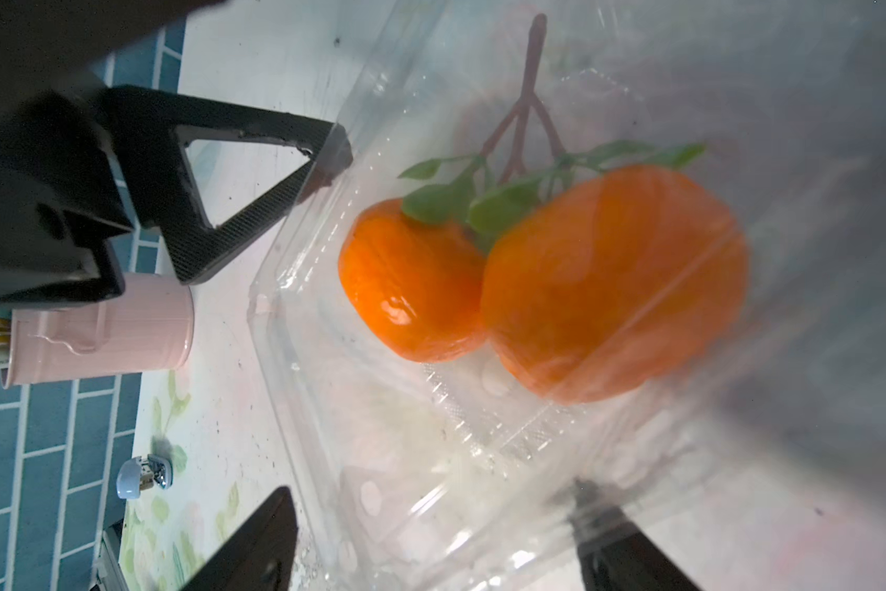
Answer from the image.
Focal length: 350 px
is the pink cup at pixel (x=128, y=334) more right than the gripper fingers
No.
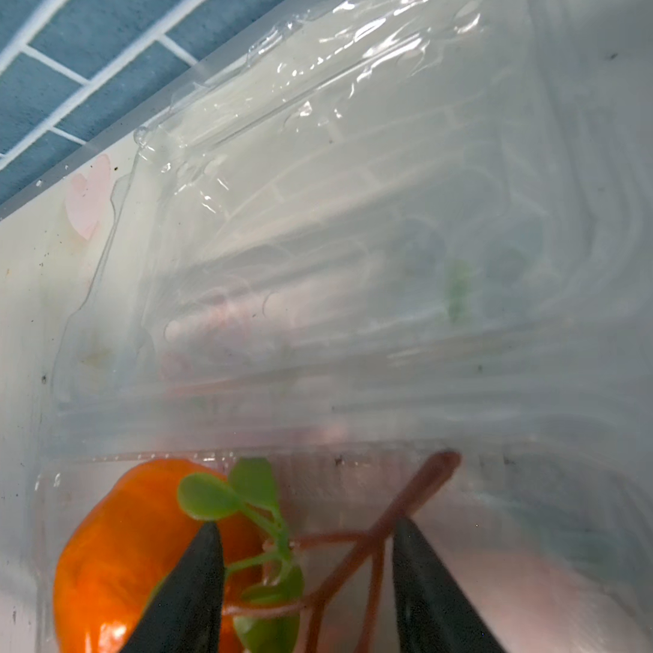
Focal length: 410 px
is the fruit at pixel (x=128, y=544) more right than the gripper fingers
No.
